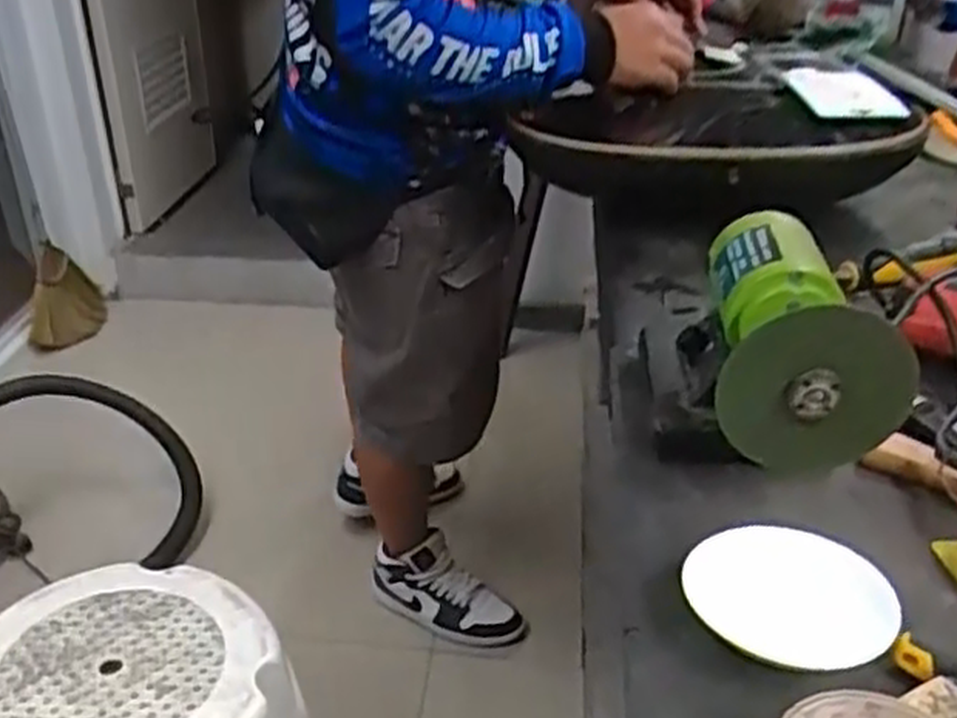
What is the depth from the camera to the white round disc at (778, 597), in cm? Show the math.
Edge pixels: (681, 564), (902, 629)
Actual size across the view ≈ 11.8 cm
Size in the image = √((902 - 681)² + (629 - 564)²) = 230 px
Focal length ≈ 980 px
Distance = focal length · actual size / size in the image = 980 · 11.8 / 230 = 50.3 cm
